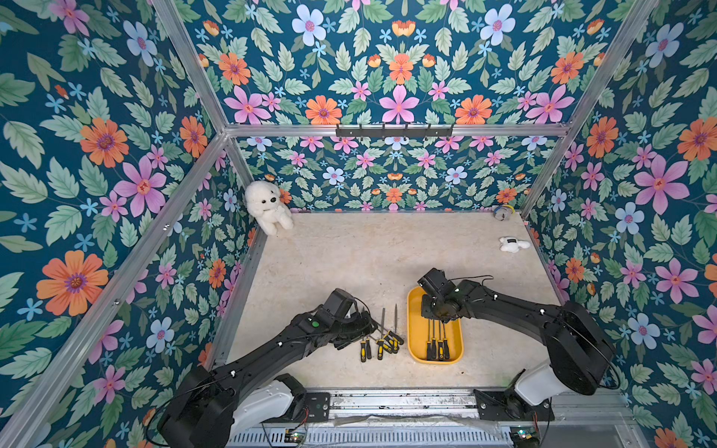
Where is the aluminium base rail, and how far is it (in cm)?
(455, 419), 73.5 cm
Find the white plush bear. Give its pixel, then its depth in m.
(270, 213), 1.088 m
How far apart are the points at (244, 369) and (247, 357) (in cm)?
3.1
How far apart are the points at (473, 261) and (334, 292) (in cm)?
62.7
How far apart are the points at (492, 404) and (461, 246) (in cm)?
56.4
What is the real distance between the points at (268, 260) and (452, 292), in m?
0.74
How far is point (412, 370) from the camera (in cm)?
81.9
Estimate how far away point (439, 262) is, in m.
1.07
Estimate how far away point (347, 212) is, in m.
1.27
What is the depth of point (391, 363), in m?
0.83
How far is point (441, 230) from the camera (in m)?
1.18
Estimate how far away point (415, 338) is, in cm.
87.3
